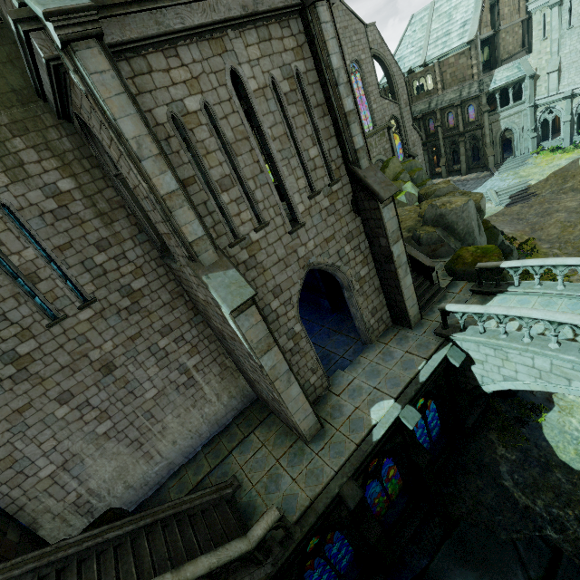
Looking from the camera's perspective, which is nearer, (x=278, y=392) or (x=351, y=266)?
(x=278, y=392)

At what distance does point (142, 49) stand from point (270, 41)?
3.62 m

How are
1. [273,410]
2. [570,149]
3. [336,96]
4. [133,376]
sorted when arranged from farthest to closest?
[570,149] > [273,410] > [133,376] > [336,96]

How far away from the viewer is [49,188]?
28.2 feet

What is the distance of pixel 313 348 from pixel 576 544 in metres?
11.4

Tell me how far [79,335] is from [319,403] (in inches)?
349

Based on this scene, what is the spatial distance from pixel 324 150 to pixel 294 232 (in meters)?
3.04

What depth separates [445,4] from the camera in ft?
116

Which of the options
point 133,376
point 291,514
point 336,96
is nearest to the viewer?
point 291,514

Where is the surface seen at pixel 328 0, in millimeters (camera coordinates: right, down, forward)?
(1135, -8534, 8547)

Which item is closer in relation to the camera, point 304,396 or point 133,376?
point 304,396

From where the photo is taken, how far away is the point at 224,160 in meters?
8.02

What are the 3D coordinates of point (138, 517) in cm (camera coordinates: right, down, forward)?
(-439, 656, 838)

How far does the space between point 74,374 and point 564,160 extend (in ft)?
146

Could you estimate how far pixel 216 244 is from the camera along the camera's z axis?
25.9 ft

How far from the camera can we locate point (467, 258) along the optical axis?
1433 centimetres

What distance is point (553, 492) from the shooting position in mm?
11359

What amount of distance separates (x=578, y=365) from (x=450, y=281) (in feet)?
21.8

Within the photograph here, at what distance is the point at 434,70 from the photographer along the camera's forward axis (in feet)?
121

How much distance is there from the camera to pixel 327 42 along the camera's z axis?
343 inches

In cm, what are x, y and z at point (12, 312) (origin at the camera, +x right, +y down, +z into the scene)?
(-820, 66, 856)

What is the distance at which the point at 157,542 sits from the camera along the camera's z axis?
792cm

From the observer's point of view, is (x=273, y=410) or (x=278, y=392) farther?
(x=273, y=410)
